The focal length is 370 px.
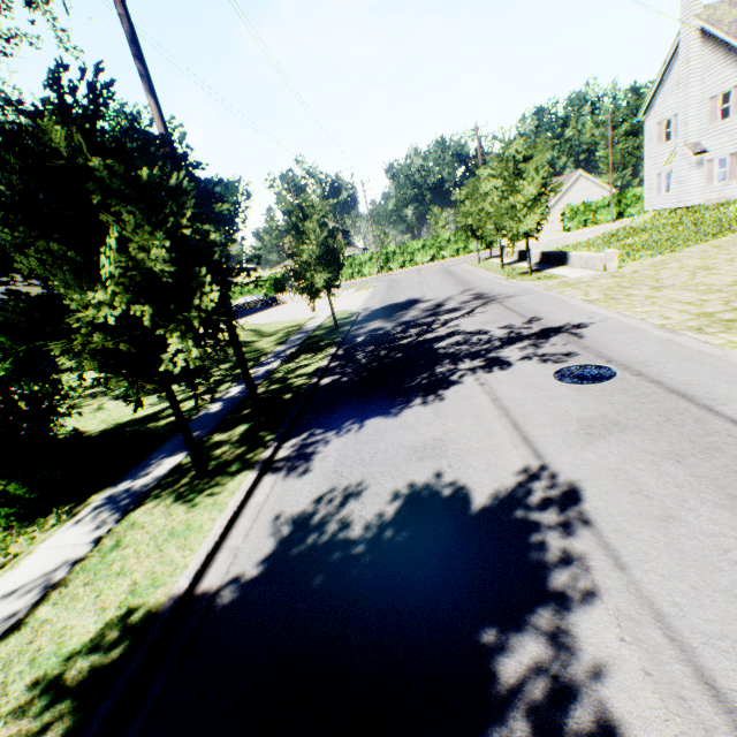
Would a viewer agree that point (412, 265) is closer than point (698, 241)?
No

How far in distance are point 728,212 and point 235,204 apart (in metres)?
71.8

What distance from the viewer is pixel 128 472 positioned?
7.78m

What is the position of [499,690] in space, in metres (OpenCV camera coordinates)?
(1.00, 2.45, 2.81)

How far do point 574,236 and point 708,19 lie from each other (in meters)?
14.9

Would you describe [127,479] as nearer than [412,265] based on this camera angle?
Yes

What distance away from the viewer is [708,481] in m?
4.25

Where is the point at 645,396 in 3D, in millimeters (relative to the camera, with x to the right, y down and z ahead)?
(4715, 480, 6273)

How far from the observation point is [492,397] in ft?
24.6

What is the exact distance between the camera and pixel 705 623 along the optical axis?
2.92m

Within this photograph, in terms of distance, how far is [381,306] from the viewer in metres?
22.7

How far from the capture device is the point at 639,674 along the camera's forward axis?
2.71 metres

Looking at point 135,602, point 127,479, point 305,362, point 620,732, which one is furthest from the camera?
point 305,362

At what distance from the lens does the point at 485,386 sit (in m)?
8.12

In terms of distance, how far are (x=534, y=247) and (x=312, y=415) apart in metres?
33.0

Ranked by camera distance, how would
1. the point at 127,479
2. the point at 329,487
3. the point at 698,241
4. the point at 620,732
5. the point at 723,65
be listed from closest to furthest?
1. the point at 620,732
2. the point at 329,487
3. the point at 127,479
4. the point at 698,241
5. the point at 723,65

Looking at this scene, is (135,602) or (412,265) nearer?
(135,602)

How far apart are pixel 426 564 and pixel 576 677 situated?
157 cm

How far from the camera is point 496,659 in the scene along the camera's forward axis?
301 cm

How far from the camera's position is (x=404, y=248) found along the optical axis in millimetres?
50469

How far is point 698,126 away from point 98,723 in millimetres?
36735

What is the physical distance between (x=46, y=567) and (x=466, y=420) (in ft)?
22.8

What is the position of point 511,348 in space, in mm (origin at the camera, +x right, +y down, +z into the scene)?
(3930, -552, 10102)
